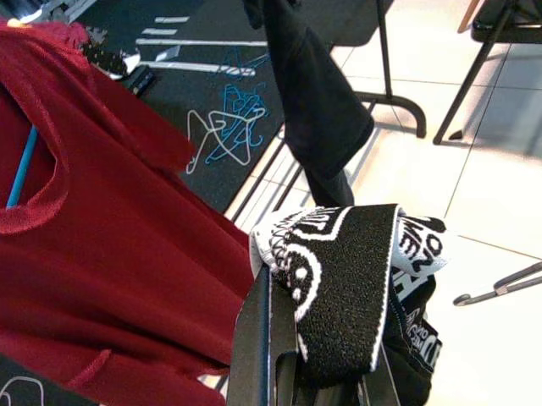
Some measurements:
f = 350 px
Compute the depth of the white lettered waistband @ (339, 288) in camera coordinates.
The white lettered waistband @ (339, 288) sits about 66 millimetres away.

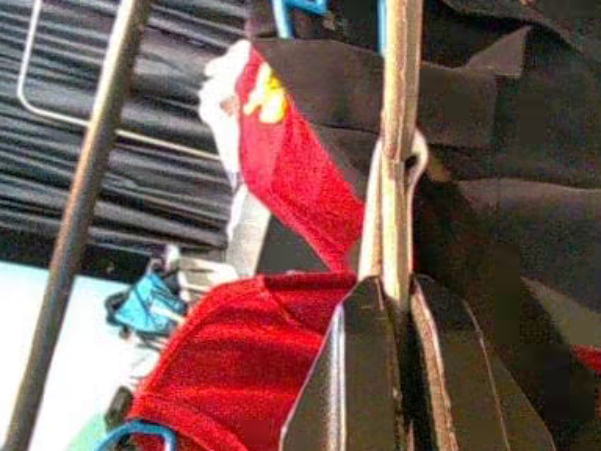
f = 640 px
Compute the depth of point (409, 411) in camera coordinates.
Point (409, 411) sits about 84 millimetres away.

